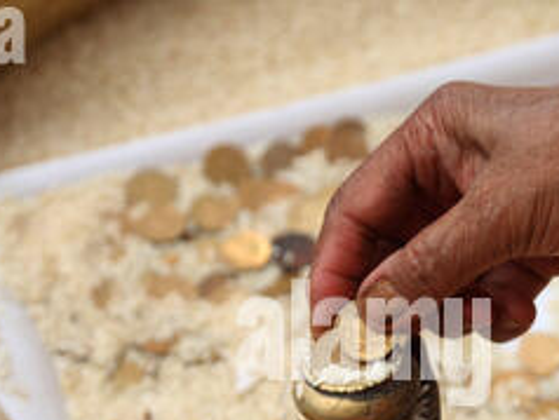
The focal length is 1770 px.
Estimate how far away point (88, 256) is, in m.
0.702
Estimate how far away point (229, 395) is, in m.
0.674
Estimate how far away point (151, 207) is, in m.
0.717
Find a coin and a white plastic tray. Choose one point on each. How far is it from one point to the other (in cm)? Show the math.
Coin: pixel (158, 224), depth: about 71.1 cm
White plastic tray: pixel (395, 95), depth: about 74.8 cm
Difference in the image plane: about 11.2 cm
Depth difference = 74.8 - 71.1 = 3.7 cm
Total distance = sqrt(difference in the image plane^2 + depth difference^2) = sqrt(11.2^2 + 3.7^2) = 11.8 cm
